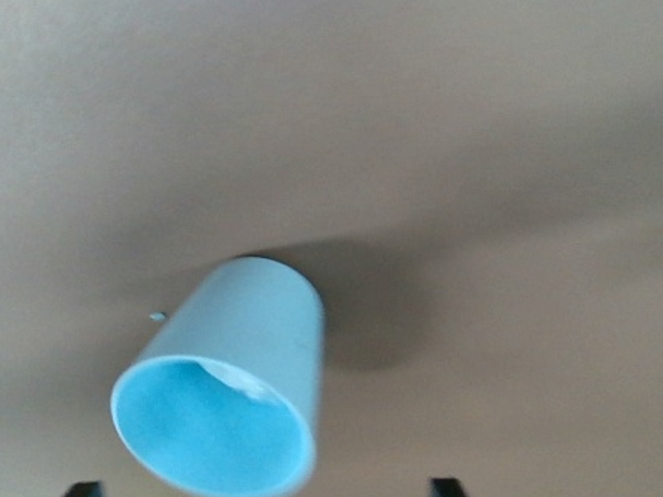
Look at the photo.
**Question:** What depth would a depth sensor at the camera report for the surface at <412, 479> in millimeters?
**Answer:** ~341 mm

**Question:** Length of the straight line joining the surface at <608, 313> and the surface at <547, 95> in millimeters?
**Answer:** ~105 mm

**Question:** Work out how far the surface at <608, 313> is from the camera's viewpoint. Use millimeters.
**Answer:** ~261 mm

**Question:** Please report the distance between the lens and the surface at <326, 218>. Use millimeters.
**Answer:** ~257 mm

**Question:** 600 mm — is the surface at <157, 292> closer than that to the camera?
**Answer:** Yes

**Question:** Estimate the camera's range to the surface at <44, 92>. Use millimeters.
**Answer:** ~246 mm

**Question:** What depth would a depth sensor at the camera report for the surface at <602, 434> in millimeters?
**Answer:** ~300 mm

